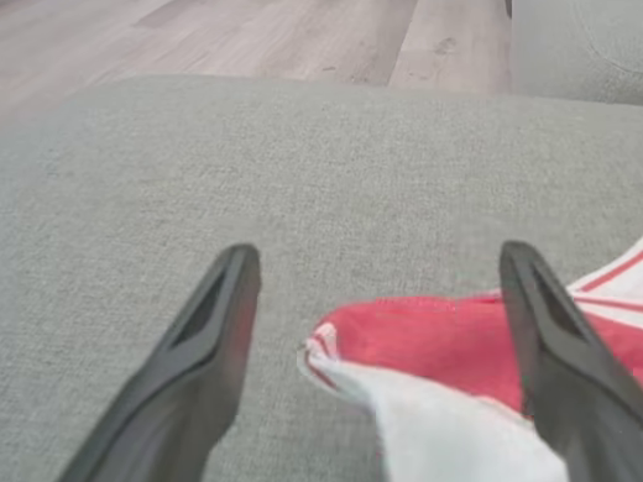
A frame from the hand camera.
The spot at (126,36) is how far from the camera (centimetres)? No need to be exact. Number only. 156
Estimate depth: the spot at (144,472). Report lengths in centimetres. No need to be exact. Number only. 7
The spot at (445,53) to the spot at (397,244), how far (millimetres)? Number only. 1352
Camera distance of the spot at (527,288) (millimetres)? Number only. 92
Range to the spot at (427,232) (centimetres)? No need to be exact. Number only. 24
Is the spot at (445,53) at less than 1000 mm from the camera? No
